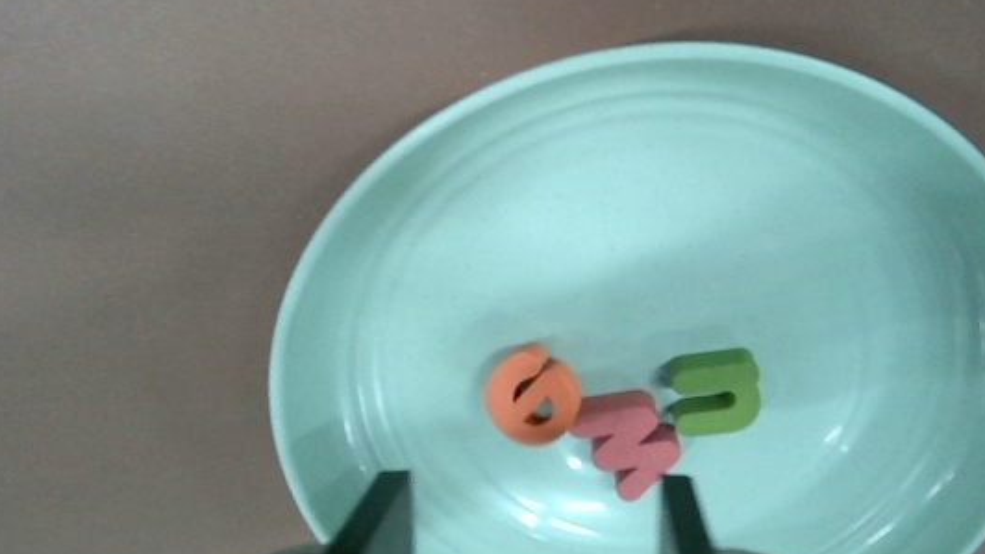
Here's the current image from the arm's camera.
Input: how far in front of the tool tip is the pale mint-green plate seen at (641, 206), along the approach
(A) 2 centimetres (B) 10 centimetres (C) 1 centimetre (D) 5 centimetres
Output: (A) 2 centimetres
Input: The gripper should point straight at the pale mint-green plate seen at (641, 206). How far must it move in each in-plane direction?
(A) right: 2 centimetres, down: 7 centimetres (B) left: 2 centimetres, up: 7 centimetres (C) left: 2 centimetres, down: 7 centimetres (D) right: 2 centimetres, up: 7 centimetres
Output: (D) right: 2 centimetres, up: 7 centimetres
